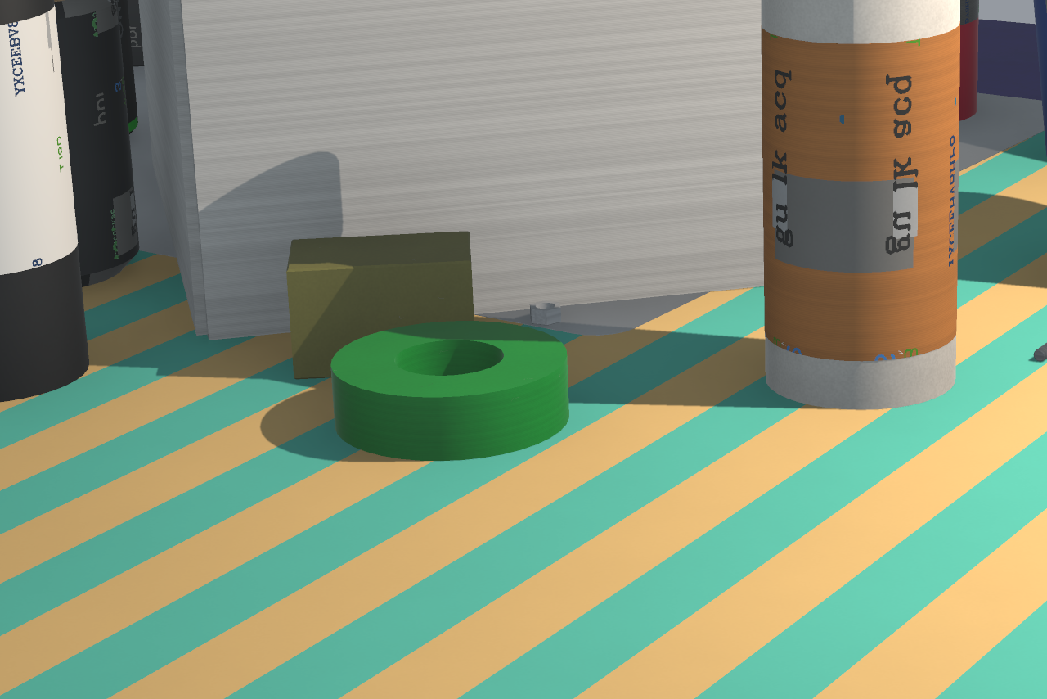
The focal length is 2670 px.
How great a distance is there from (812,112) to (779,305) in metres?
0.062

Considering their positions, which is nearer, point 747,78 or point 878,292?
point 878,292

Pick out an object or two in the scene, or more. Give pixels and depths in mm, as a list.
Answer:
- nut [545, 313]: 861 mm

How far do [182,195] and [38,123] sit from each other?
0.255 ft

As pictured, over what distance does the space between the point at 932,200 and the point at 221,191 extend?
22.9cm

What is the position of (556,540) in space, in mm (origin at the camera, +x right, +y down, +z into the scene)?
(9, 50, 692)

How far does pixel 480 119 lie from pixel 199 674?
28.4 cm

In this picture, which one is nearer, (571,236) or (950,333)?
(950,333)

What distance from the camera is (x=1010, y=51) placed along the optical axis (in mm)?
5542

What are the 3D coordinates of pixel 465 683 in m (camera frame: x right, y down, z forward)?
(-0.013, 0.077, 0.614)

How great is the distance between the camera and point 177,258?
0.950 m

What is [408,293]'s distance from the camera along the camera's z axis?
0.814 m

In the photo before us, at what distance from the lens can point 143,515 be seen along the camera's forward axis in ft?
2.363

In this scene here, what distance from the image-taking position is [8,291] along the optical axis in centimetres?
80.4

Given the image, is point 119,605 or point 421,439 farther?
point 421,439

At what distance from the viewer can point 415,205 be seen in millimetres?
861

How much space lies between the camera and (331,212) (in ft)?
2.810

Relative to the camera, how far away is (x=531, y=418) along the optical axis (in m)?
0.756
